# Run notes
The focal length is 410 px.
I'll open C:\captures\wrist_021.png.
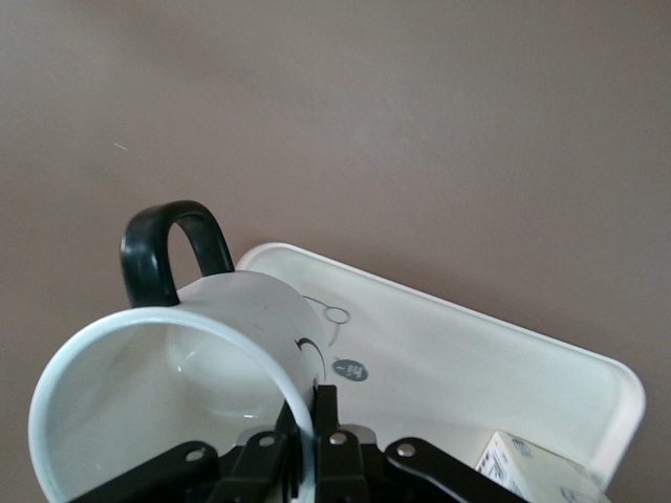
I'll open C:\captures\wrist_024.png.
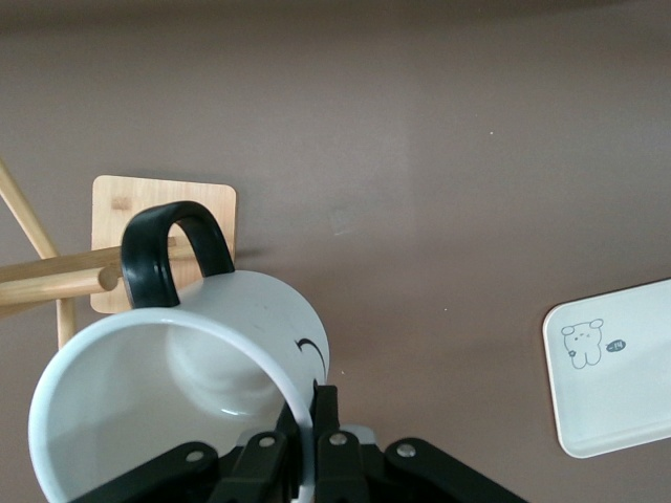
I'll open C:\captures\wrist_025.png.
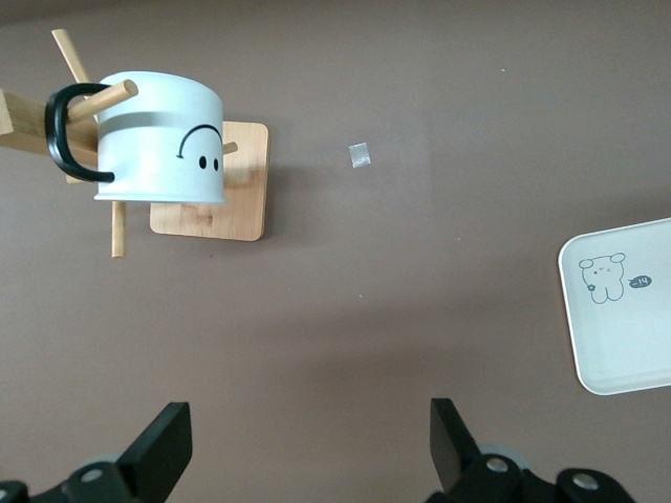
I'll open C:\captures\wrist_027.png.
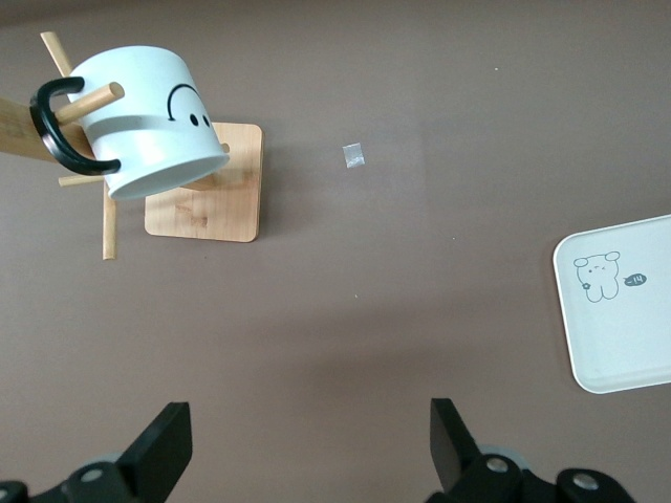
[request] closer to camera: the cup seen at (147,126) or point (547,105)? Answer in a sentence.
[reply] The closer one is the cup seen at (147,126).
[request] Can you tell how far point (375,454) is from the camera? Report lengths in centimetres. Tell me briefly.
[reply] 57.1 centimetres or so.
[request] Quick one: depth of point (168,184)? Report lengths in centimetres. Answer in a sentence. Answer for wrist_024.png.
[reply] It's 46.8 centimetres away.
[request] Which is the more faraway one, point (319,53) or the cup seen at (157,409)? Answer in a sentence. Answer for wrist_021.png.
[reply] That would be point (319,53).
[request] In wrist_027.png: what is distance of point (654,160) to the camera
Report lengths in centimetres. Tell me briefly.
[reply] 52.1 centimetres from the camera.
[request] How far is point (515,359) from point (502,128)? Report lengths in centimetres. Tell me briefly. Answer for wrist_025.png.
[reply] Roughly 31.1 centimetres in a straight line.
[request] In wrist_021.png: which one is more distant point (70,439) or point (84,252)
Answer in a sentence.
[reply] Point (84,252) is deeper.
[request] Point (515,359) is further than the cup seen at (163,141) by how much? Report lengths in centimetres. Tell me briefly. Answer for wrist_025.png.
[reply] Just about 30.1 centimetres.
